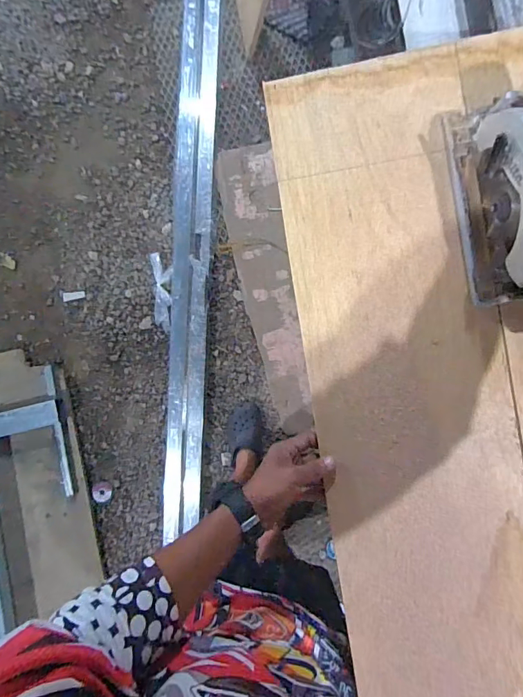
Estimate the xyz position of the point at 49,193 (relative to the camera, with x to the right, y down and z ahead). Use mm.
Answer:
(-673, -491, 1332)

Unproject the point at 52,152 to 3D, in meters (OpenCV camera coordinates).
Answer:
(-0.692, -0.648, 1.386)

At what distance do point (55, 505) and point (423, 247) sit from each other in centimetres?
133.1

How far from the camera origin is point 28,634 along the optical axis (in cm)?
33.0

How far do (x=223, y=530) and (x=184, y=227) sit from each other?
3.436 feet

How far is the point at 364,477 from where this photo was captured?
54.4 cm

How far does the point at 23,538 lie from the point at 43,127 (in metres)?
1.329

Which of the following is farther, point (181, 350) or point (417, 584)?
point (181, 350)

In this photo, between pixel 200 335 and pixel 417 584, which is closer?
pixel 417 584

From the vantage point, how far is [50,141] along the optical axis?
139.7cm

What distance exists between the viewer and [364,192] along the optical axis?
0.538 metres

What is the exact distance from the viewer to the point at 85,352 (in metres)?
1.341

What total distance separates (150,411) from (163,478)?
23.2cm

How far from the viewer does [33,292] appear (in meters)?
1.287

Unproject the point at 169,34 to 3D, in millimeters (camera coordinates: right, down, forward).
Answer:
(-299, -1019, 1359)

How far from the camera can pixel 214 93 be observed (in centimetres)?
135.7

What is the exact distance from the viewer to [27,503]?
130.8 cm

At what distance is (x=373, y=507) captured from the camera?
1.774 ft

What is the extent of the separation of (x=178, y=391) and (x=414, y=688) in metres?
0.968

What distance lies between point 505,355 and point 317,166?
33.6 cm

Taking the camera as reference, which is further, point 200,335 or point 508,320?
point 200,335
